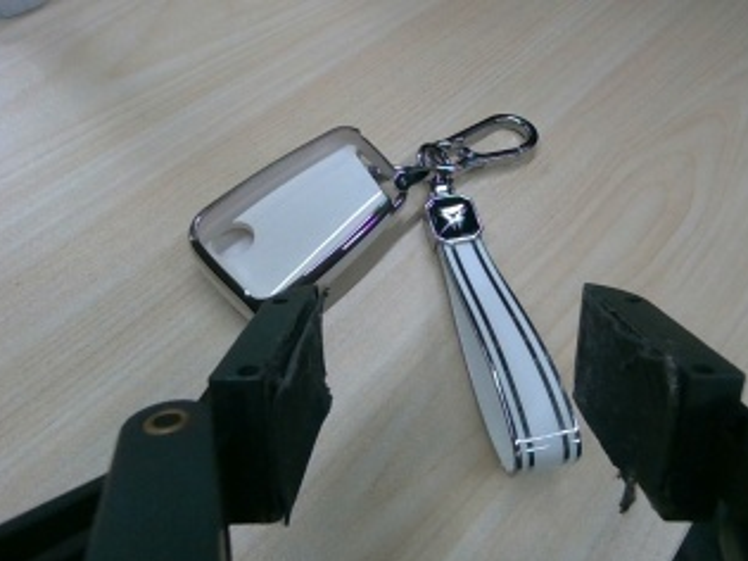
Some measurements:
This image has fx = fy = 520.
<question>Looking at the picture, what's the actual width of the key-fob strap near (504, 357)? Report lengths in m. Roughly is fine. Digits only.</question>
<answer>0.02</answer>
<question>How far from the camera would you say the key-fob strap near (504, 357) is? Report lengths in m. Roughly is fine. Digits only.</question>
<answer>0.13</answer>
